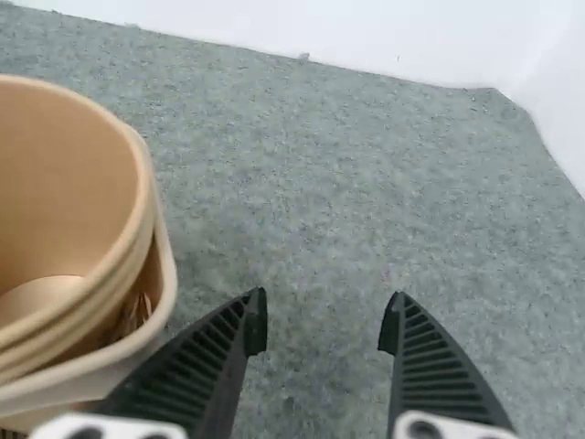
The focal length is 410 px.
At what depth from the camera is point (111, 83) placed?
0.34m

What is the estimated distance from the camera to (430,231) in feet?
0.97

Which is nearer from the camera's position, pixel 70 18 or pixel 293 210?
pixel 293 210

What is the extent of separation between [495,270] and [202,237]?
20.0cm

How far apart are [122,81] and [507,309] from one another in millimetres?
334

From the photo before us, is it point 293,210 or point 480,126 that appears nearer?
point 293,210

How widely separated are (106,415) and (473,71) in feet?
1.68

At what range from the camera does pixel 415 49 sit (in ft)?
1.50

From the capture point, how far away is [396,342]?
11.5 centimetres

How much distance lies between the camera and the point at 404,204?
309mm

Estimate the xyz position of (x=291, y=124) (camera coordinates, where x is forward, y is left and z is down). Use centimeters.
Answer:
(33.9, -0.2, -7.8)

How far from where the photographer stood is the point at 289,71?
393 mm

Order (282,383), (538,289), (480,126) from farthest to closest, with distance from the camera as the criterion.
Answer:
(480,126) > (538,289) > (282,383)

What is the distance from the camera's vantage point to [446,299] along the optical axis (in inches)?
10.31

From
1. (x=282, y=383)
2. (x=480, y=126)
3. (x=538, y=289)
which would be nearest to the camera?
(x=282, y=383)

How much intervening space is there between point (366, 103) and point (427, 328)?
1.020ft

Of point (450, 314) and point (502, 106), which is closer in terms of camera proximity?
point (450, 314)

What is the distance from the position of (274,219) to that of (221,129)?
96 mm

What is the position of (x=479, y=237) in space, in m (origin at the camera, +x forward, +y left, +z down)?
(0.305, -0.140, 0.013)

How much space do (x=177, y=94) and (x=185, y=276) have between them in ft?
0.58

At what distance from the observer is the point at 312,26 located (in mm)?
439

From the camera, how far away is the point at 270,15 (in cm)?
43.2

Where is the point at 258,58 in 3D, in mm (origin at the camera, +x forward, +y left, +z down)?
(398, 29, -154)
